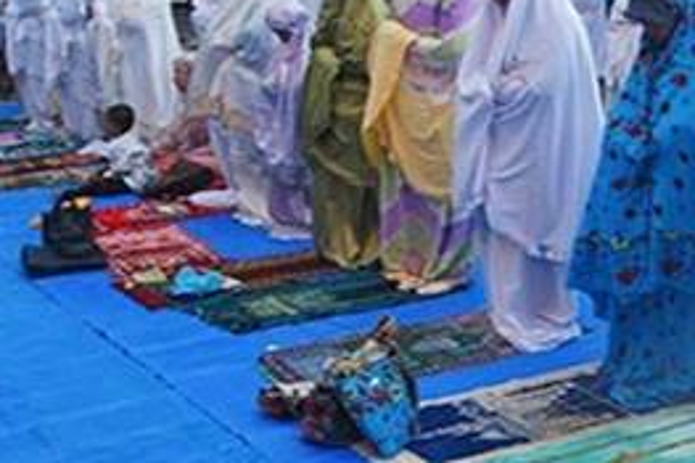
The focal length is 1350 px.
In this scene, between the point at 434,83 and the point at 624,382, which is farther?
the point at 434,83

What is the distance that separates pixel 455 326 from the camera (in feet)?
17.5

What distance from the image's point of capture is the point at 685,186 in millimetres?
4047

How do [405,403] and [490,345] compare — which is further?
[490,345]

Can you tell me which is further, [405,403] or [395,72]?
[395,72]

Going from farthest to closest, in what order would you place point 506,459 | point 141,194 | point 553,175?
point 141,194 > point 553,175 > point 506,459

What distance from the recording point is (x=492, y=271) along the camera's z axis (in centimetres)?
524

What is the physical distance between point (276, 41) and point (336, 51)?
36.6 inches

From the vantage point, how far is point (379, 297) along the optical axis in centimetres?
583

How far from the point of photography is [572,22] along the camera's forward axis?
4944 millimetres

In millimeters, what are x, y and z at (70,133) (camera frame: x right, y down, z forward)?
(-2050, -716, 10391)

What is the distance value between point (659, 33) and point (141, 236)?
3.84 metres

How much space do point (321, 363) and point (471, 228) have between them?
1205 millimetres

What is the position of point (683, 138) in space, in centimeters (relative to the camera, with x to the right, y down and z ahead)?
(101, -28, 402)

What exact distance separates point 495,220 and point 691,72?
120 cm

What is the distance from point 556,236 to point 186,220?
10.3 feet

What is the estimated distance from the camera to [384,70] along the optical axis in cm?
572

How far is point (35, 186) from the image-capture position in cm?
877

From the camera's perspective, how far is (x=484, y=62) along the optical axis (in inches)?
200

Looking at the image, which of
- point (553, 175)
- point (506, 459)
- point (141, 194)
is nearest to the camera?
point (506, 459)

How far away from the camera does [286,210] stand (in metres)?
7.12

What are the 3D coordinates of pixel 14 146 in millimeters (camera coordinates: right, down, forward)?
(-2403, -601, 10171)

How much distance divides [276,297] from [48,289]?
115 centimetres
